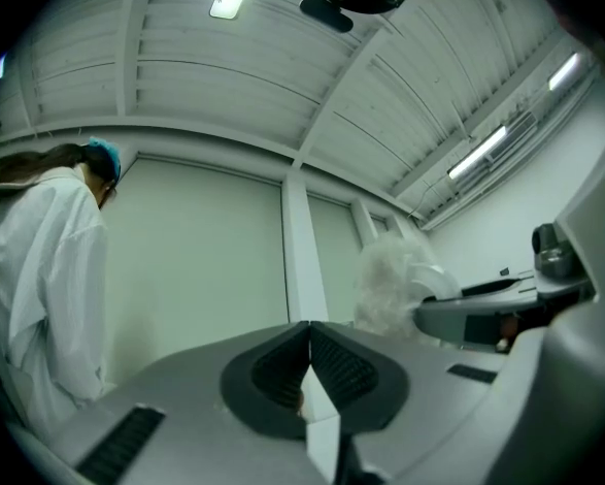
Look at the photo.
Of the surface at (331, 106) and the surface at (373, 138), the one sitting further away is the surface at (373, 138).
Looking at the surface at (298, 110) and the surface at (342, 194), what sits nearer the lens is the surface at (298, 110).
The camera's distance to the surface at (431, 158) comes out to 177 centimetres.
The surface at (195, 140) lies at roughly 122 centimetres from the camera.
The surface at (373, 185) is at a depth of 215 centimetres.
